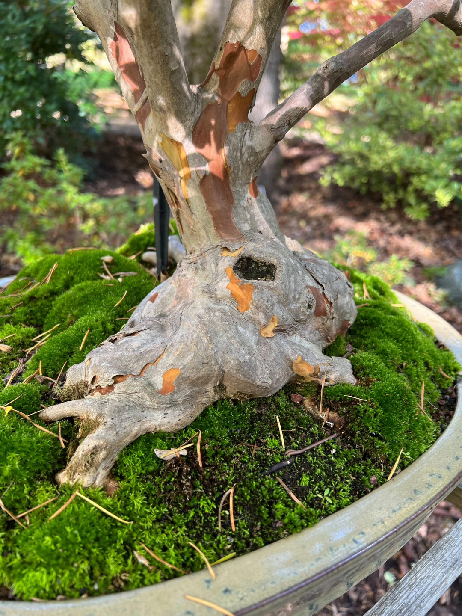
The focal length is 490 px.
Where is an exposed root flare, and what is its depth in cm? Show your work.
Location: (205, 349)
Opposite edges: (50, 421), (336, 273)
Size in pixels = √((336 − 50)² + (421 − 273)²) = 322 px
Physical size ≈ 23.4 cm
Distance from the camera = focal length × physical size / size in pixels = 490 × 23.4 / 322 = 35.6 cm
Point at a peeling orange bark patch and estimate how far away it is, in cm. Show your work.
Location: (220, 128)
Opposite edges: (218, 233), (235, 43)
Size in pixels = √((235 − 218)² + (233 − 43)²) = 191 px
Physical size ≈ 14.6 cm
Distance from the camera = focal length × physical size / size in pixels = 490 × 14.6 / 191 = 37.5 cm
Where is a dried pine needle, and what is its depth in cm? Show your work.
Location: (37, 425)
Opposite edges: (12, 408), (66, 442)
Size in pixels = √((66 − 12)² + (442 − 408)²) = 64 px
Physical size ≈ 4.5 cm
Distance from the camera = focal length × physical size / size in pixels = 490 × 4.5 / 64 = 34.5 cm
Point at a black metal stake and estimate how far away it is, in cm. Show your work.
Location: (161, 228)
Opposite edges: (158, 182), (159, 276)
Size in pixels = √((159 − 158)² + (276 − 182)²) = 94 px
Physical size ≈ 9.1 cm
Distance from the camera = focal length × physical size / size in pixels = 490 × 9.1 / 94 = 47.4 cm
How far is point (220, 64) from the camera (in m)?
0.36
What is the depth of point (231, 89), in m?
0.37
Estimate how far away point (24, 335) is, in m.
0.44
